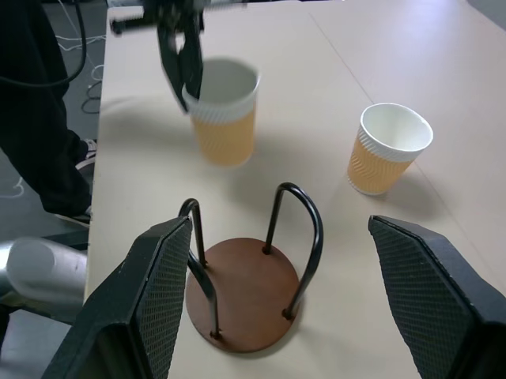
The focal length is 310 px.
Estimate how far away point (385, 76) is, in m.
0.52
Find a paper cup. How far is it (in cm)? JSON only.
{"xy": [394, 133], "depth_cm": 35.1}
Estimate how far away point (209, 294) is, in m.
0.18
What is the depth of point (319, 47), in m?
0.56
